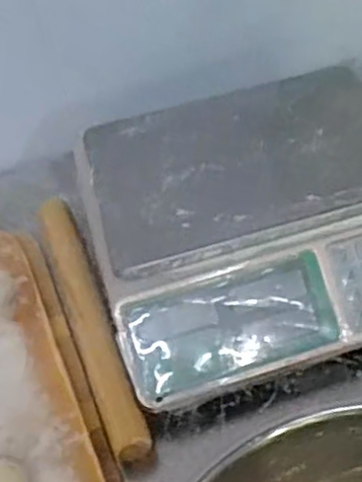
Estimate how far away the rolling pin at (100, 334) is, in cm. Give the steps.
Opposite edges: (46, 202), (139, 465)
Physical span ≈ 27.4 cm
Span in pixels = sqrt((139 - 46)^2 + (465 - 202)^2) = 279 px
Focal length ≈ 670 px
Depth = focal length * physical span / span in pixels = 670 * 27.4 / 279 = 65.8 cm
